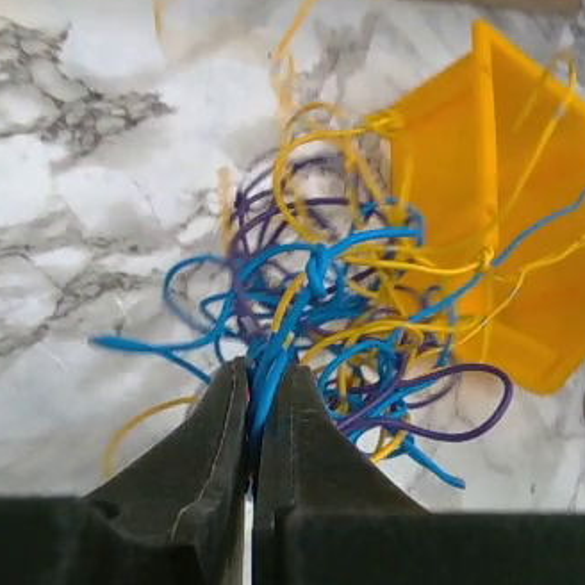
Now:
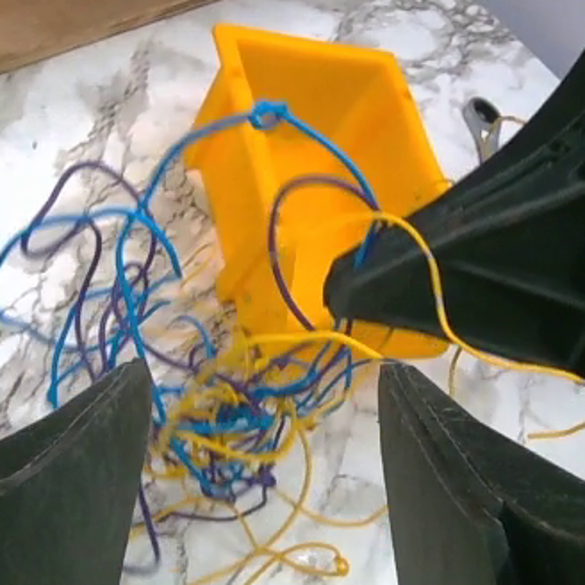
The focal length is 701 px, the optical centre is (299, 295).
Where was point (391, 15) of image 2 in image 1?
[566, 80]
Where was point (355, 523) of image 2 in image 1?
hidden
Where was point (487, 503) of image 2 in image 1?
on the gripper
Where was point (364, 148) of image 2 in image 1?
[535, 186]
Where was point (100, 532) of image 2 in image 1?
on the gripper
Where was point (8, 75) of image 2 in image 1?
out of view
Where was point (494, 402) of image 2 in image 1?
[560, 459]
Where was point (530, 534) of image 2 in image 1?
on the gripper
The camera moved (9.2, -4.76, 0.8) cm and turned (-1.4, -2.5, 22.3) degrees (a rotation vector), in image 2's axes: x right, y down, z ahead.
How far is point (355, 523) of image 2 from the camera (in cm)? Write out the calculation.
In image 1: hidden, so can't triangulate
Depth by eye ≈ 35.4 cm
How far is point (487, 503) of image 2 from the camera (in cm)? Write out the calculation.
In image 1: it moves with the camera, so can't triangulate
Depth by eye ≈ 7.7 cm
